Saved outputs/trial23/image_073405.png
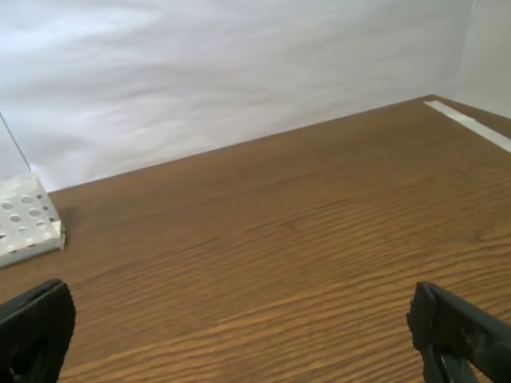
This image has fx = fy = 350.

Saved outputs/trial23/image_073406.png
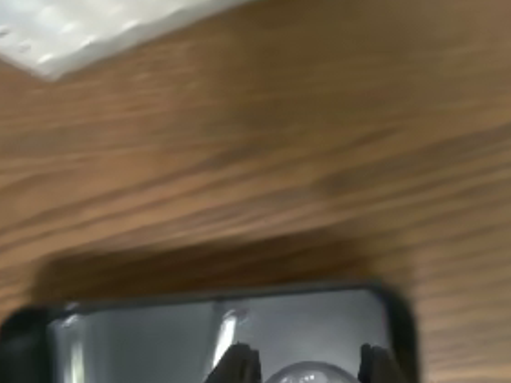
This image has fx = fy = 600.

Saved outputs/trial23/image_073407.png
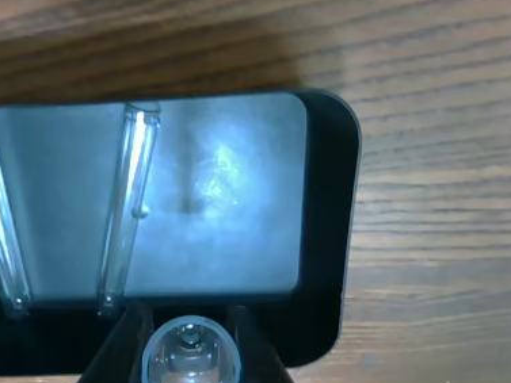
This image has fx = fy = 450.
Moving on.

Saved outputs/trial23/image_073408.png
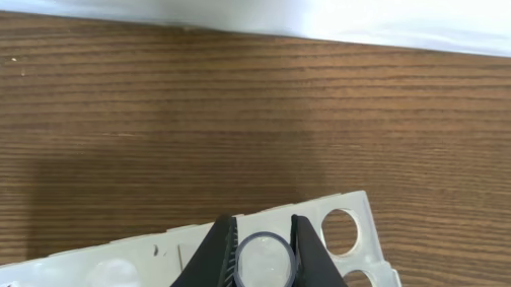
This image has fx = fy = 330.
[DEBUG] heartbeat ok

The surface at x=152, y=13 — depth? 24 cm
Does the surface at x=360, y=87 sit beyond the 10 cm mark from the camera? yes
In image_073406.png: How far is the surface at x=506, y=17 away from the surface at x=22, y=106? 25 cm
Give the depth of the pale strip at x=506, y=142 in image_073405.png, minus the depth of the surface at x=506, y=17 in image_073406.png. 24 cm
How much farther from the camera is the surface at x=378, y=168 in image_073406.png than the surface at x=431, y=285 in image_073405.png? 19 cm
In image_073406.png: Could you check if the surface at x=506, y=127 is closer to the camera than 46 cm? yes
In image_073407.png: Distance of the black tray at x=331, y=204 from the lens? 20 cm
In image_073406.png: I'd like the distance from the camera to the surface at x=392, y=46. 29 cm
